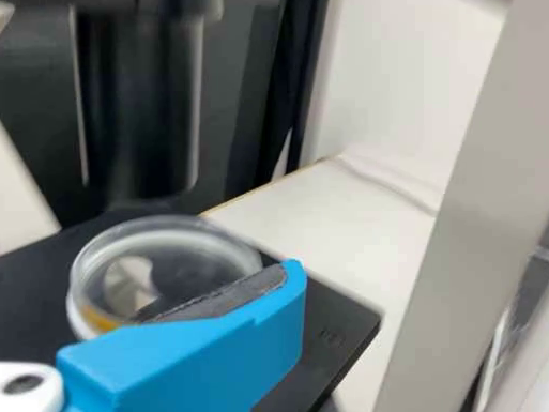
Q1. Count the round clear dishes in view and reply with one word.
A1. One

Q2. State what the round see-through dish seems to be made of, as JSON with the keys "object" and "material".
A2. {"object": "round see-through dish", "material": "clear plastic or glass"}

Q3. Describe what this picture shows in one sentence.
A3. A blue gripper finger with a dark grey pad is next to a round clear dish on a flat black platform, with a dark cylinder above it and a pale surface behind.

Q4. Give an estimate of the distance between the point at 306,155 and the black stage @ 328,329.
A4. 816 millimeters

